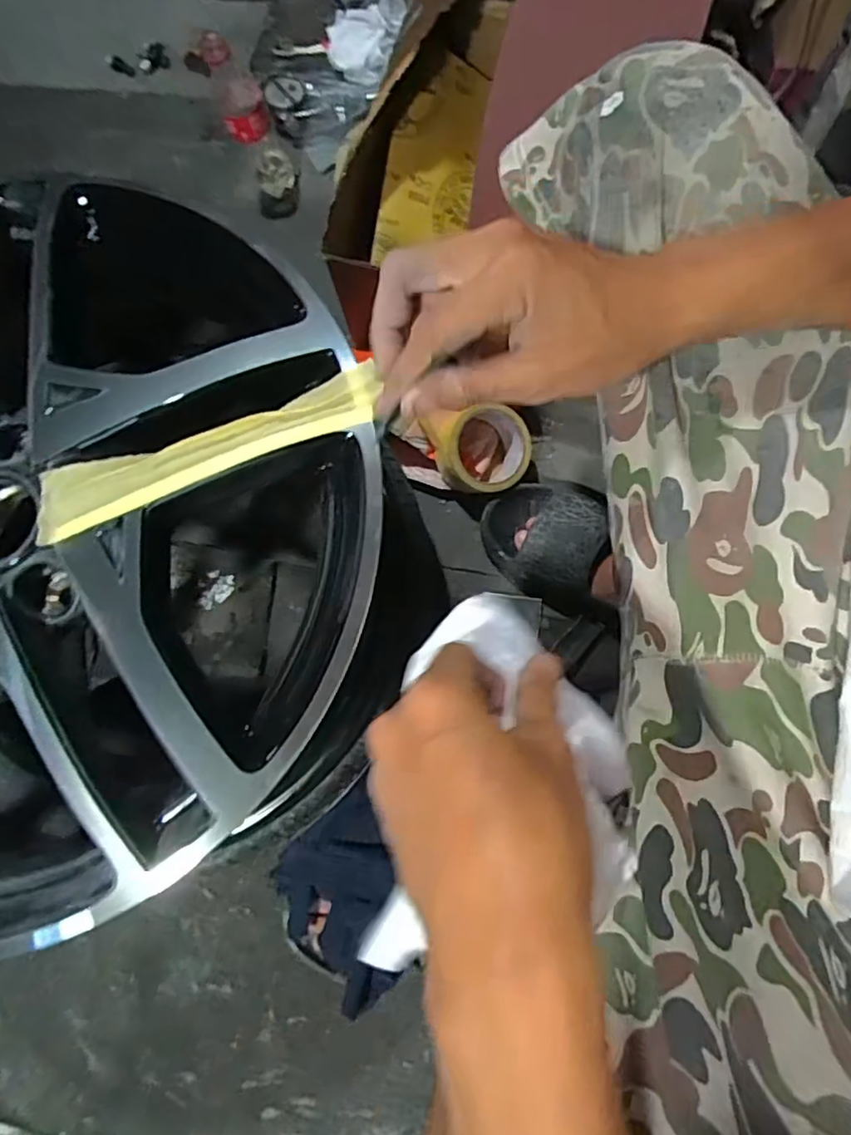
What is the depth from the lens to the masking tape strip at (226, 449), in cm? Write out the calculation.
Edge pixels: (39, 512), (379, 382)
Real span across the view ≈ 22.4 cm
Span in the image = √((379 − 39)² + (512 − 382)²) = 364 px
Focal length ≈ 620 px
Depth = focal length × real span / span in the image = 620 × 22.4 / 364 = 38.2 cm
